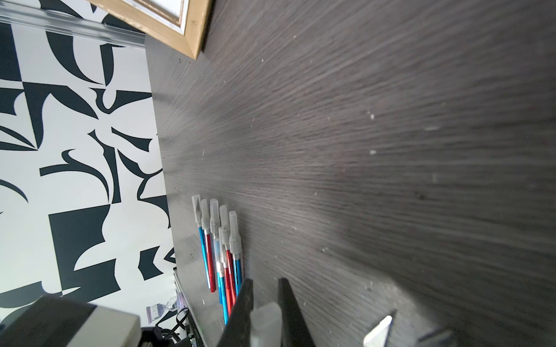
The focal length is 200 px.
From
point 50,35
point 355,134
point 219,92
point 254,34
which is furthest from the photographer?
point 50,35

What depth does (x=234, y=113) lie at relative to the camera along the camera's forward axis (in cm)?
18.7

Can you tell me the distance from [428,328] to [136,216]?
740 mm

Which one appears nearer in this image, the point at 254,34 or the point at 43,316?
the point at 43,316

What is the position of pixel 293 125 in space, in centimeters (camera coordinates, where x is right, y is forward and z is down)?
(0.9, 12.5, -2.8)

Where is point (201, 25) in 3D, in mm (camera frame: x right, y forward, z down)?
(-76, 192, -136)

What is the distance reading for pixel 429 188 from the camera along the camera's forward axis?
0.243 ft

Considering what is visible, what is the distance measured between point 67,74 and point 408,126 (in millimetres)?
803

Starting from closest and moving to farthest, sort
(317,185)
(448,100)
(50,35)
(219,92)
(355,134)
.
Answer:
(448,100) < (355,134) < (317,185) < (219,92) < (50,35)

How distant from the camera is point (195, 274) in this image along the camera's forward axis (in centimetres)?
41.1

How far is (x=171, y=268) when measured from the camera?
667 mm

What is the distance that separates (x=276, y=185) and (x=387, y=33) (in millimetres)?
102

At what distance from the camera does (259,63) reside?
0.145m

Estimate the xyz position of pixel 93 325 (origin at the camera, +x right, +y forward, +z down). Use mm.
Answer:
(-82, 83, 63)

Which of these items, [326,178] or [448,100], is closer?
[448,100]

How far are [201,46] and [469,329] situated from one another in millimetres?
290

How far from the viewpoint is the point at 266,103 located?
0.144 metres

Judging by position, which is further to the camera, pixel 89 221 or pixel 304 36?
pixel 89 221

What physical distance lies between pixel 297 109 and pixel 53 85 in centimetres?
74.5

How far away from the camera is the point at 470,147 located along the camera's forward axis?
64mm

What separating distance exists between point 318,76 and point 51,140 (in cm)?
74.3

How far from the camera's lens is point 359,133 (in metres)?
0.092

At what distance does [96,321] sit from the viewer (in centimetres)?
8.5
